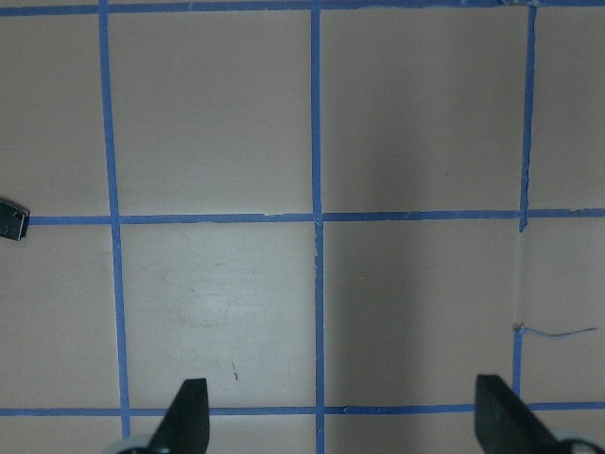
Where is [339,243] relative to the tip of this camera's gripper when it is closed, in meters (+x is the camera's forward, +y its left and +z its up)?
(0.362, -0.029, 0.040)

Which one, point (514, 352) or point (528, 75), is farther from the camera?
point (514, 352)

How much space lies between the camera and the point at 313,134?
20.03 inches

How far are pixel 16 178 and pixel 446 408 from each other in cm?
58.8

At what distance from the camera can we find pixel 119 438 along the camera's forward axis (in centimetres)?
55.0

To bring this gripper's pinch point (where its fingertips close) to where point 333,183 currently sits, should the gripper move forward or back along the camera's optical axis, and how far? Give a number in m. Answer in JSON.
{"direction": "forward", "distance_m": 0.355}

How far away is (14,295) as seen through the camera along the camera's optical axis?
0.53 metres

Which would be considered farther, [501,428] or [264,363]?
[264,363]

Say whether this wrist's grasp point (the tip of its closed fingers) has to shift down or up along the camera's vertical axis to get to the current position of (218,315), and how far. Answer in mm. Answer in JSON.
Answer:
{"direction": "down", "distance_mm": 48}

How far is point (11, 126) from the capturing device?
1.669 ft

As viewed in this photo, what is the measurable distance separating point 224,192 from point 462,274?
0.986 feet

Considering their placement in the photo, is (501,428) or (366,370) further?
(366,370)

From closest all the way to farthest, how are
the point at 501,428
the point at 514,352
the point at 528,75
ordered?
1. the point at 501,428
2. the point at 528,75
3. the point at 514,352

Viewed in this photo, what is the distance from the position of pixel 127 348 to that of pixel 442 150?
17.62 inches

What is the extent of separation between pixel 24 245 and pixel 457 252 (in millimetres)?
518

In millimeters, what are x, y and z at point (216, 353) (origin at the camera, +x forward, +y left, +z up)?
(538, 108, -153)

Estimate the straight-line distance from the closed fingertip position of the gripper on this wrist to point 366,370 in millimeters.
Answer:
401

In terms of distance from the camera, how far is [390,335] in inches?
21.03

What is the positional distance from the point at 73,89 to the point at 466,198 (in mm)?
474

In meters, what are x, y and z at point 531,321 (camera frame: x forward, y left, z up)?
(0.532, -0.275, -0.112)

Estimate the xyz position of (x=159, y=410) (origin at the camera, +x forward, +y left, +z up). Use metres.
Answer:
(0.546, 0.182, -0.227)

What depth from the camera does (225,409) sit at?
1.789ft

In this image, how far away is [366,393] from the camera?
542 millimetres

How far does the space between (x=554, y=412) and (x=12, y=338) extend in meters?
0.68

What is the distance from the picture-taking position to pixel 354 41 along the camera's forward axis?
49.7 centimetres

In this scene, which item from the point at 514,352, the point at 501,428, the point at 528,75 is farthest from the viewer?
the point at 514,352

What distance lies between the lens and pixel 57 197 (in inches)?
20.38
